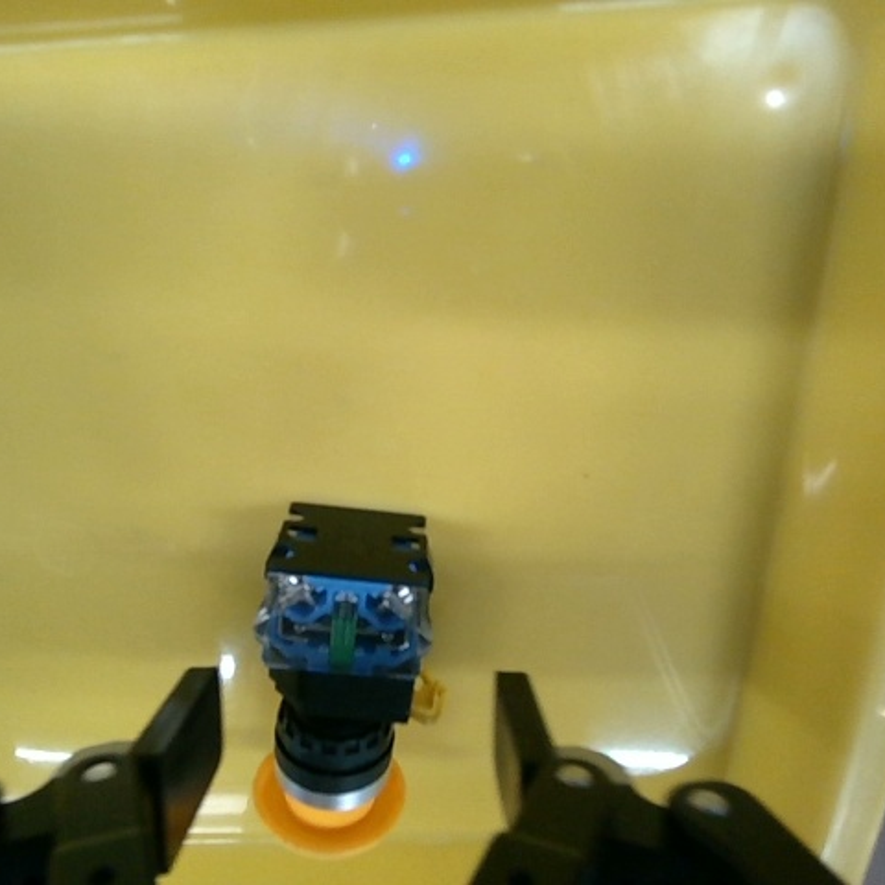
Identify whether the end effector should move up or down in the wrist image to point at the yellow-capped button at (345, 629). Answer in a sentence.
In the wrist camera image, pointing straight at the yellow-capped button at (345, 629) requires the gripper to move up.
